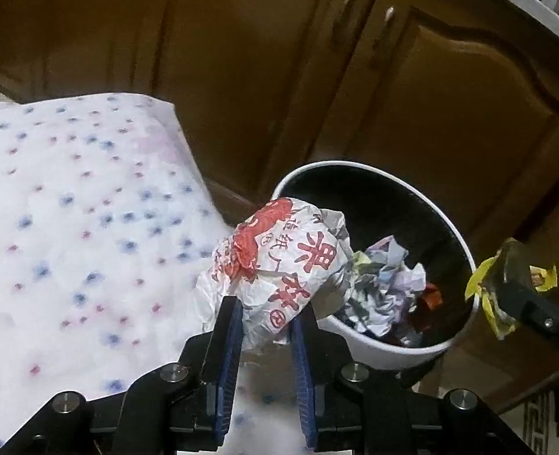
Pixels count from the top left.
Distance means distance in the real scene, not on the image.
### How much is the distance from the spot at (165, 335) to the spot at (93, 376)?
2.0 inches

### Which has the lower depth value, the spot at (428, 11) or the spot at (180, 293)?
the spot at (180, 293)

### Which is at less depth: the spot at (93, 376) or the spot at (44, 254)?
the spot at (93, 376)

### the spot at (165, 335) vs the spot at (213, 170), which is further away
the spot at (213, 170)

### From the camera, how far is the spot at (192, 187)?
11.6 inches

